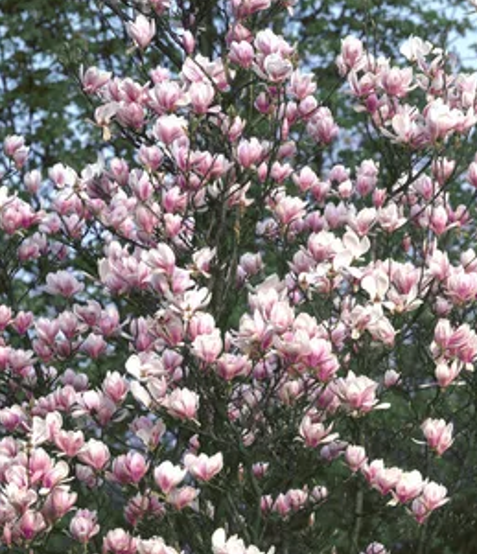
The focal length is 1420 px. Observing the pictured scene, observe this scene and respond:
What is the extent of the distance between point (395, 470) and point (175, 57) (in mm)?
2282

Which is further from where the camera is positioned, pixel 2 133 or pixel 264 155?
pixel 2 133

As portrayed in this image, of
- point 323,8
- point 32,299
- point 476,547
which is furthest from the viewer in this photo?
point 476,547

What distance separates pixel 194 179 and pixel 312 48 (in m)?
12.4

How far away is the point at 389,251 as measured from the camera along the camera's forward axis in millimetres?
5389

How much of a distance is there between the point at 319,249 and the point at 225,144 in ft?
2.32

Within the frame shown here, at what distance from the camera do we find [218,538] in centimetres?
409

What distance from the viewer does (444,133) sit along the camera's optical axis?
4864 mm

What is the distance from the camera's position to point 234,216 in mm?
5268

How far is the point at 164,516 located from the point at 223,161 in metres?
1.22

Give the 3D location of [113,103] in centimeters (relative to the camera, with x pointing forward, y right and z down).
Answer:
(501, -43, -60)

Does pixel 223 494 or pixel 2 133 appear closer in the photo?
pixel 223 494

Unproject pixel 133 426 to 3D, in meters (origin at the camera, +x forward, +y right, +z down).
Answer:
(4.77, -0.35, 0.50)

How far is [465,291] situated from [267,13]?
4.70ft

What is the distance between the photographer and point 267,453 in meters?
4.62

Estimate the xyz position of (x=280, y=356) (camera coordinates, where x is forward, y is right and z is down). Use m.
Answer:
(4.20, 0.13, 0.23)

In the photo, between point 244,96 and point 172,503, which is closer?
point 172,503

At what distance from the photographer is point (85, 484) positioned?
4.91m

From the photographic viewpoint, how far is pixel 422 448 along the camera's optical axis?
553 centimetres

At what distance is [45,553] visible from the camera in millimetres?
4891

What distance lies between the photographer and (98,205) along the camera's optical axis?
16.9ft

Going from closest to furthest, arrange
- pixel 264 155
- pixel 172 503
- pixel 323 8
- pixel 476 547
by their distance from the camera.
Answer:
1. pixel 172 503
2. pixel 264 155
3. pixel 323 8
4. pixel 476 547

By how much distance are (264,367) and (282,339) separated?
537 mm
